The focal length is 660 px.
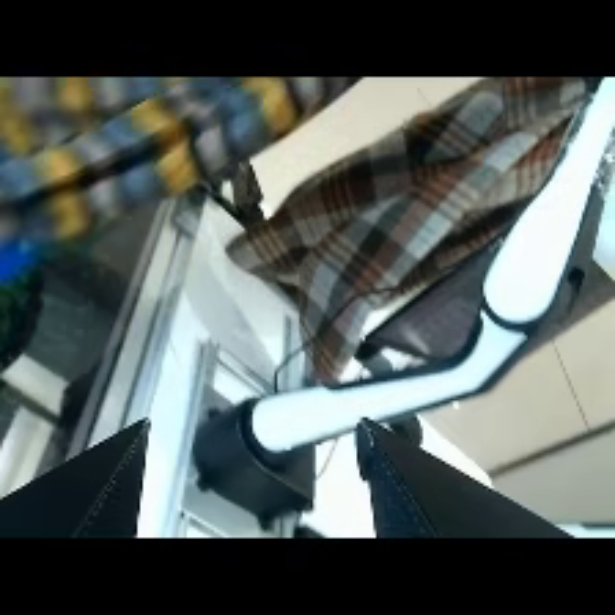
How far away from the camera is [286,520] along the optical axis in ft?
2.662

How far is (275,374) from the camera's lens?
39.94 inches

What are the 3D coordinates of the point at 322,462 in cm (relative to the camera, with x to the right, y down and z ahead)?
(5.7, 20.8, 96.1)

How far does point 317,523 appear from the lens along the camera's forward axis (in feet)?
2.852

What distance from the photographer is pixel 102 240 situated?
90.2cm

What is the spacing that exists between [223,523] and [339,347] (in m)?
0.293

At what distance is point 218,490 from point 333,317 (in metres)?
0.299

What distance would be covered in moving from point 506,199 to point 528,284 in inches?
13.03

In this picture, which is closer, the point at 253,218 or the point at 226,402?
the point at 226,402

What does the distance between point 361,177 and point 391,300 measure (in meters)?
0.245

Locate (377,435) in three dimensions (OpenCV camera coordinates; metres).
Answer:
(0.021, 0.025, 0.145)

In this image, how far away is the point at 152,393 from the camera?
77.5 cm

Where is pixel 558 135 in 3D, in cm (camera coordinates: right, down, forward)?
(36.9, -24.8, 88.2)

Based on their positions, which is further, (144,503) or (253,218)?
(253,218)

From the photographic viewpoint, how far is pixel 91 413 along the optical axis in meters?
0.717

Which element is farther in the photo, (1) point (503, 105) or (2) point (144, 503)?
(1) point (503, 105)

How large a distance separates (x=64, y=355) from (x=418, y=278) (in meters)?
0.525

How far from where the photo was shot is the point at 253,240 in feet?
3.638

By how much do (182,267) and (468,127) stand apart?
0.490 m

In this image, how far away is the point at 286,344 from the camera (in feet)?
3.623

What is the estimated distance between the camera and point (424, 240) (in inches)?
33.44
